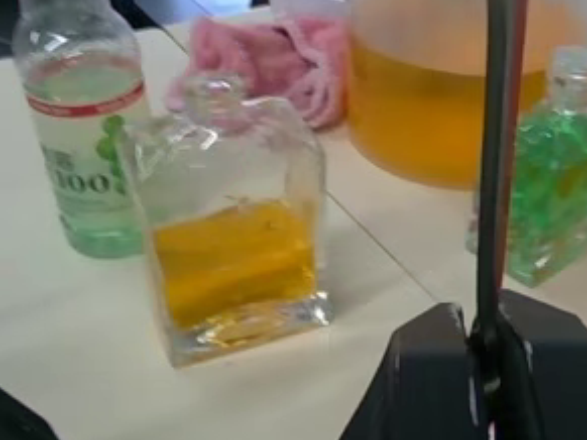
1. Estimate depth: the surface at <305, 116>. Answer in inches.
approx. 24.0 inches
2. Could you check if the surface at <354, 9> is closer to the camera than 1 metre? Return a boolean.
true
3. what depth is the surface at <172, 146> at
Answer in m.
approx. 0.383 metres
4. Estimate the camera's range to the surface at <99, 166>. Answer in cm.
approx. 46.4 centimetres
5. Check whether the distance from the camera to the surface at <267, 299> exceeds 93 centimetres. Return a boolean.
false
